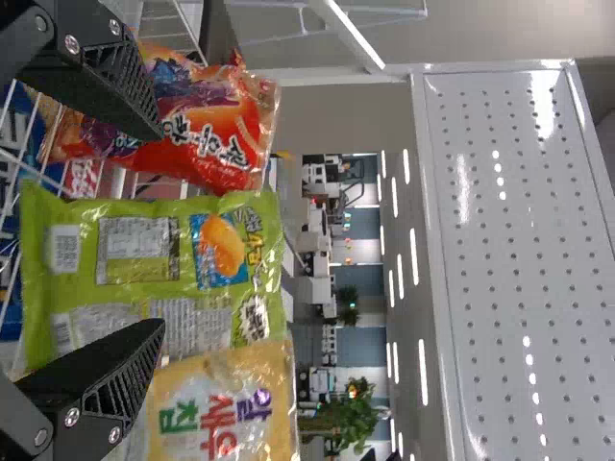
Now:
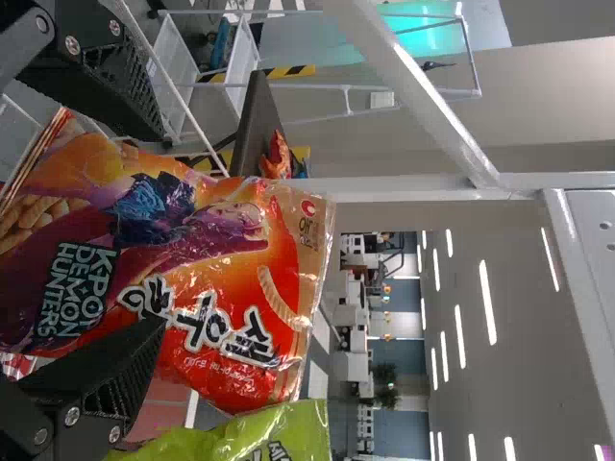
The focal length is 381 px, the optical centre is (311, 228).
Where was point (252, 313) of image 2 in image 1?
[233, 139]
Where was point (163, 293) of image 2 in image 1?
[183, 123]
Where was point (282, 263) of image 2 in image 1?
[249, 115]
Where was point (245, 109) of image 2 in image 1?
[204, 29]
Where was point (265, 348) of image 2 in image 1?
[241, 158]
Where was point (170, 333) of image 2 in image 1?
[188, 146]
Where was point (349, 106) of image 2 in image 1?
[303, 25]
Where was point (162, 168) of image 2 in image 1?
[169, 56]
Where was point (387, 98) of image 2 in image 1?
hidden
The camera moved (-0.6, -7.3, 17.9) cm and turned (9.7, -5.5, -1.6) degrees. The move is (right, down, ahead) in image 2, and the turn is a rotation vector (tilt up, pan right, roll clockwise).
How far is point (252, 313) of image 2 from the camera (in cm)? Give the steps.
Same point in image 1: (233, 139)
Lens distortion: small
Without the rotation = (233, 139) rotated by (-9.7, 5.5, 1.6) degrees = (274, 204)
Disparity in y = 204 - 313 = -109 px
Pixels from centre = 204 - 228 = -24 px
Depth = (focal length * move down - pixels from centre * move ahead) / disparity = (381 * (-7.3) - (-24) * 17.9) / (-109) = (-2781.3 - (-429.6)) / (-109) = -2351.7 / (-109) = 21.6 cm
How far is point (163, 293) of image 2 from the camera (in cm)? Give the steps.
Same point in image 1: (183, 123)
Lens distortion: small
Without the rotation = (183, 123) rotated by (-9.7, 5.5, 1.6) degrees = (228, 189)
Disparity in y = 189 - 293 = -104 px
Pixels from centre = 189 - 228 = -39 px
Depth = (focal length * move down - pixels from centre * move ahead) / disparity = (381 * (-7.3) - (-39) * 17.9) / (-104) = (-2781.3 - (-698.1)) / (-104) = -2083.2 / (-104) = 20.0 cm
